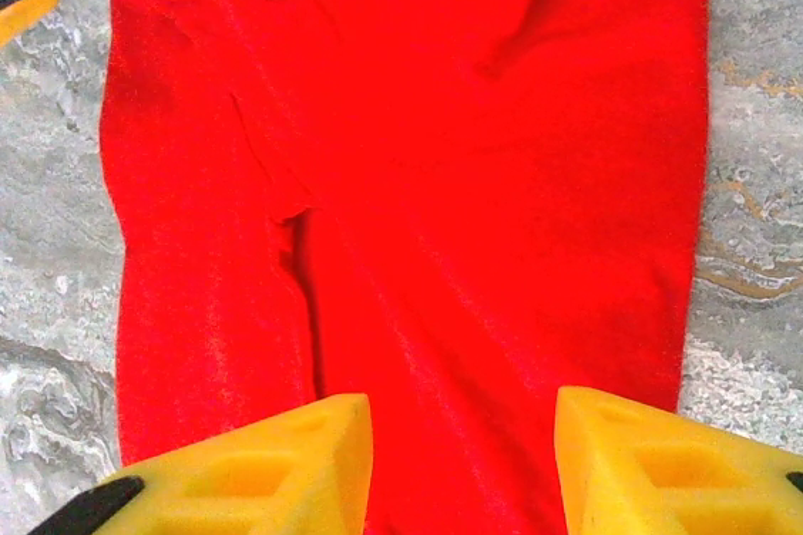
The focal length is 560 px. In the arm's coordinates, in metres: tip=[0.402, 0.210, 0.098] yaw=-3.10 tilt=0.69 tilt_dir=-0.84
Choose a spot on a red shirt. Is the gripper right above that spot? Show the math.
Red shirt: pixel (427, 121)
Going straight down, the gripper lands at: (580, 347)
Gap right in the image ≈ -0.045 m
Gap up in the image ≈ 0.069 m
Image right, in the arm's axes = (cos(yaw), sin(yaw)) = (cos(-3.10), sin(-3.10)) = (-0.999, -0.042)
Image up, in the arm's axes = (-sin(yaw), cos(yaw)) = (0.042, -0.999)
Move = gap right × image right + gap up × image up = -0.045 × (-0.999, -0.042) + 0.069 × (0.042, -0.999) = (0.048, -0.067) m
New position = tip + move = (0.402, 0.210) + (0.048, -0.067) = (0.450, 0.143) m
Distance to move = √(0.048² + (-0.067)²) = 0.082 m
Lined up (within 0.02 m)? 0.082 ≥ 0.02, so no
